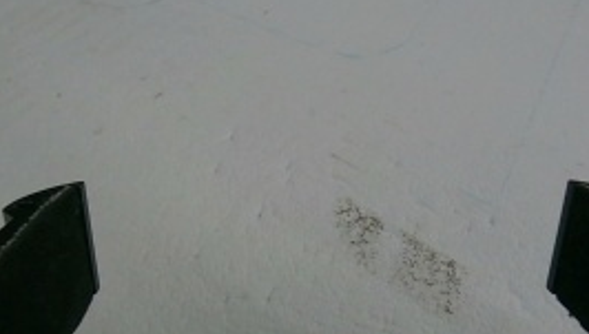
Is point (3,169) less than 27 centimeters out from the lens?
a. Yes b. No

a.

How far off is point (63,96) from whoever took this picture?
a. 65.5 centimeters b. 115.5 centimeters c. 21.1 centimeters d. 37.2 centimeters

c.

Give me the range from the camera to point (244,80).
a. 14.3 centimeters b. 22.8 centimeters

b.

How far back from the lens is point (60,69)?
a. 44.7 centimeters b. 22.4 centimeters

b.

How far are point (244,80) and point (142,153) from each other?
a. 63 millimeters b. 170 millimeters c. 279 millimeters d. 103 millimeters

a.

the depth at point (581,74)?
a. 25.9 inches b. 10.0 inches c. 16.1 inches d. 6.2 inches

b.

